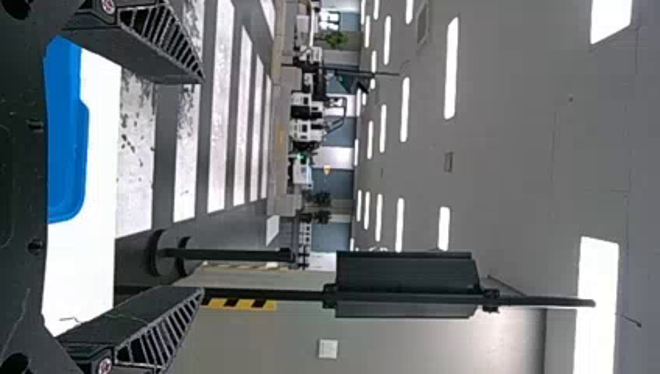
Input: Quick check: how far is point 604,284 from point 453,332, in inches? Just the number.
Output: 36.8
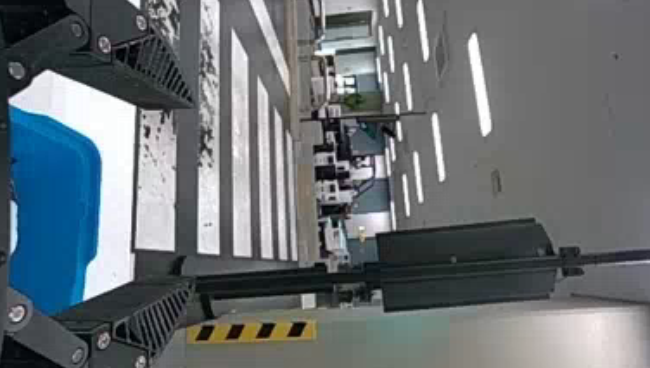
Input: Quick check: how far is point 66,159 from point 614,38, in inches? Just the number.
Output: 112.7
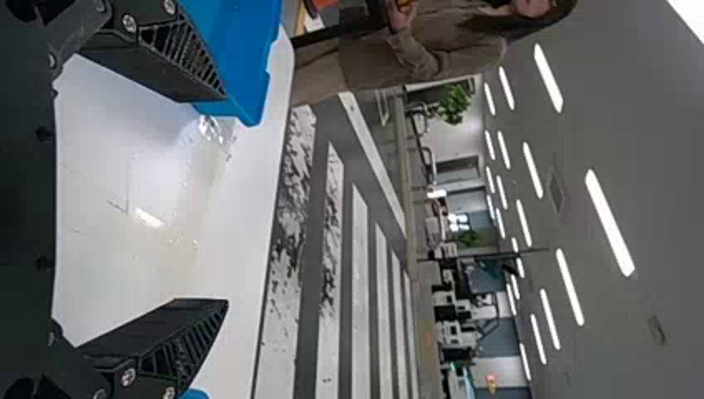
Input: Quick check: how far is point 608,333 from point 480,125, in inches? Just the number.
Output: 204.5
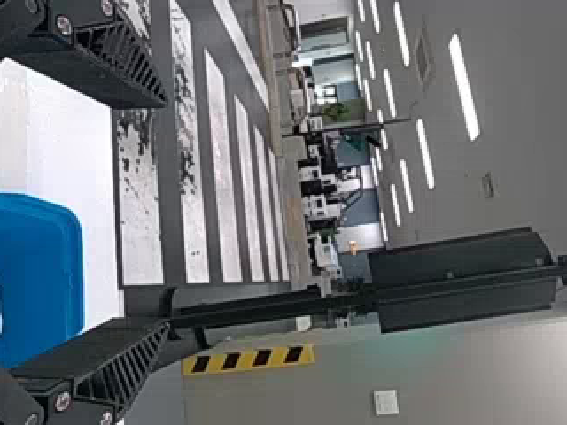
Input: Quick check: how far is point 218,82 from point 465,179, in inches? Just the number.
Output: 126.6
